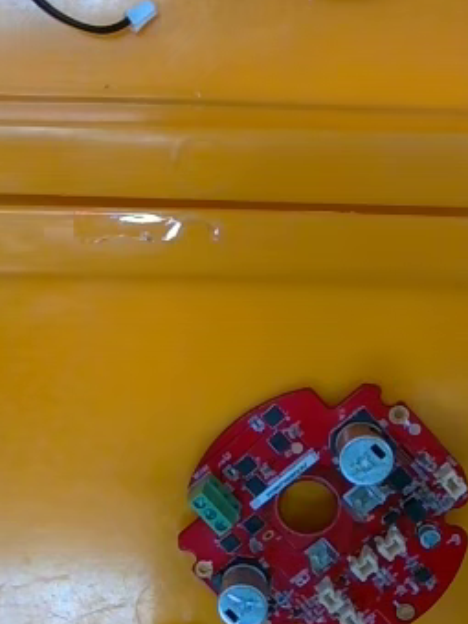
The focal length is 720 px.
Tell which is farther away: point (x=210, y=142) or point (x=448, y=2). point (x=448, y=2)
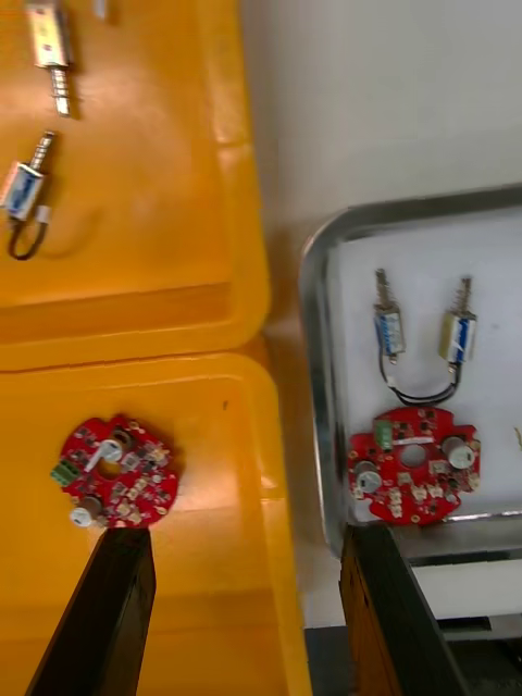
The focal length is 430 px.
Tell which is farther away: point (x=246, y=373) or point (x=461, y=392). point (x=461, y=392)
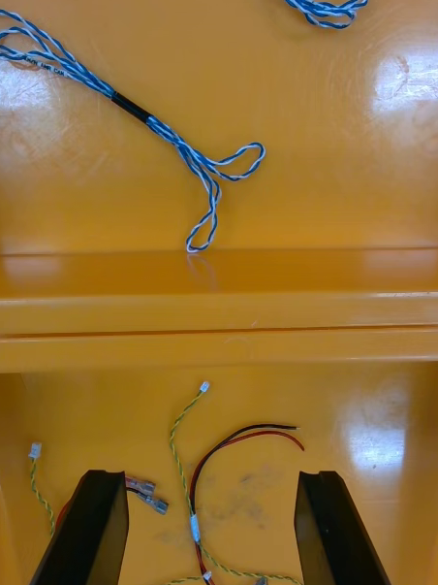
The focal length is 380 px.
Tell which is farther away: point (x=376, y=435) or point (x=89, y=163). point (x=376, y=435)
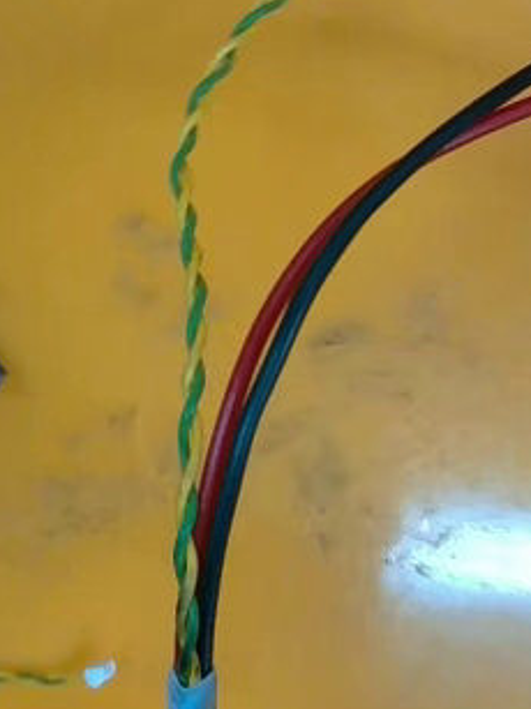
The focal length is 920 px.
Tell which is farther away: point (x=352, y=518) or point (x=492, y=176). point (x=352, y=518)
